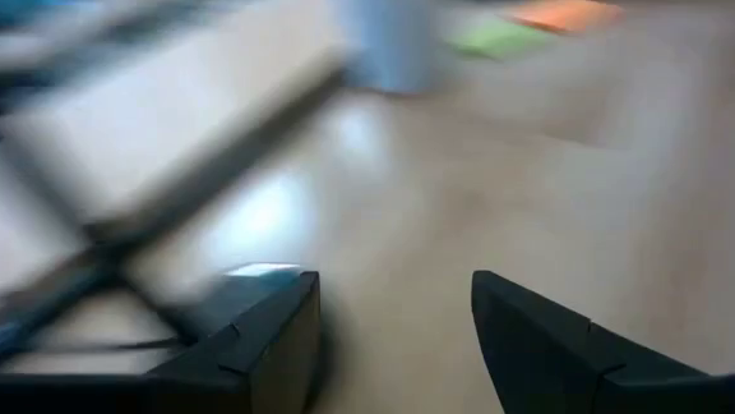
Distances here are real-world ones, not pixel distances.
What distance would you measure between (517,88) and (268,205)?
0.28 meters

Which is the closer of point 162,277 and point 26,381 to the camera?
point 26,381

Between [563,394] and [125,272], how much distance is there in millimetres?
408

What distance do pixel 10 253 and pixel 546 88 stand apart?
2.070ft

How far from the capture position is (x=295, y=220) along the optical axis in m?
0.37

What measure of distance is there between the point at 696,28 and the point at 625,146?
216 millimetres

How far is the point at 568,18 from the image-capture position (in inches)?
20.27

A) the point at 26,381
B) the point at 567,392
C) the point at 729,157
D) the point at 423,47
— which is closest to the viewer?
the point at 26,381

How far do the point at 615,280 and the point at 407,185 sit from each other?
0.572 ft

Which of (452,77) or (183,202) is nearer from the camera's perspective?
(183,202)

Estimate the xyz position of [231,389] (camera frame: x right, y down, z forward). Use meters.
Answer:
(-0.017, 0.023, 0.050)

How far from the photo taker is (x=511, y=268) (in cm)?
27.2

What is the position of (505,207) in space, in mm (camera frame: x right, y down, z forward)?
(105, 1, 314)

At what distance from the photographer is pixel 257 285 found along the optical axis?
0.28m

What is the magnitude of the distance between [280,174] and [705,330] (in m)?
0.36

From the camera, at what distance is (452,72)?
468 millimetres

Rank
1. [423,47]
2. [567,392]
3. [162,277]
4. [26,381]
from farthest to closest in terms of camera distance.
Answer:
[423,47] > [162,277] > [567,392] > [26,381]

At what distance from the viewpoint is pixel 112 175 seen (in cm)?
58.2

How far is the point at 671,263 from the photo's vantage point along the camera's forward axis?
24.5cm

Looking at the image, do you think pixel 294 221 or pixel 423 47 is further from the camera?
pixel 423 47

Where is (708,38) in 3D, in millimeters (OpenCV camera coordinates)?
(335, -165, 410)

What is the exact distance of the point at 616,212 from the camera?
0.28 meters

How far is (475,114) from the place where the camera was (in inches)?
16.49
